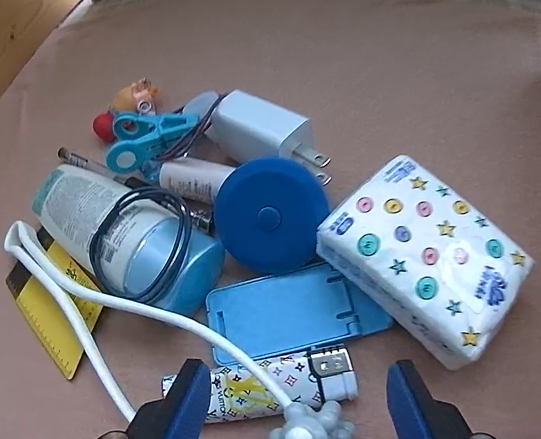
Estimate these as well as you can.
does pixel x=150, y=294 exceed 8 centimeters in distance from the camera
Yes

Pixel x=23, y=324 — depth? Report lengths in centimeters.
19.4 centimeters, roughly.

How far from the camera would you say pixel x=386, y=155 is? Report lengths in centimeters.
Close to 18.9 centimeters.

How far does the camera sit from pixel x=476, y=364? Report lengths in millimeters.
Somewhere near 134 millimeters.

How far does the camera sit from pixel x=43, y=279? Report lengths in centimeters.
Around 16.9 centimeters.

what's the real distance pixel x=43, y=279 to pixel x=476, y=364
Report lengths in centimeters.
Approximately 20.5 centimeters.

